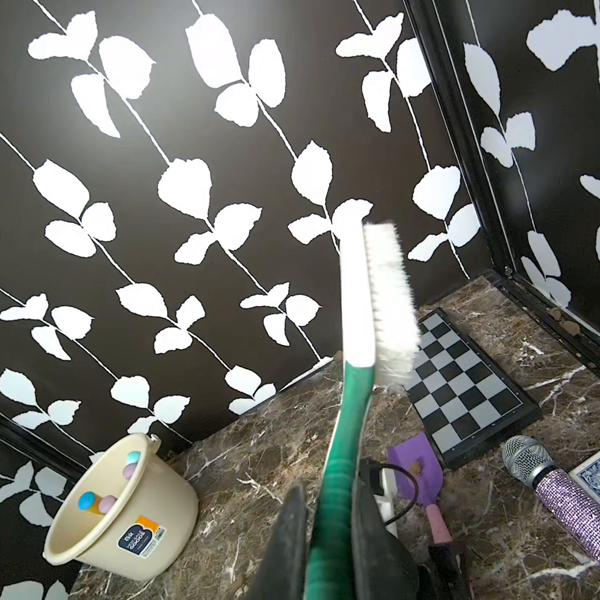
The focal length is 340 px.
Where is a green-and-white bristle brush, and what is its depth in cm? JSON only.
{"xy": [381, 334], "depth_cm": 12.3}
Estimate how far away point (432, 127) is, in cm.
62.3
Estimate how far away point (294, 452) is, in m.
0.67
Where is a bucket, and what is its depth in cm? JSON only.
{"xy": [131, 542], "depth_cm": 57.0}
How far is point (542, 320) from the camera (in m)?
0.59
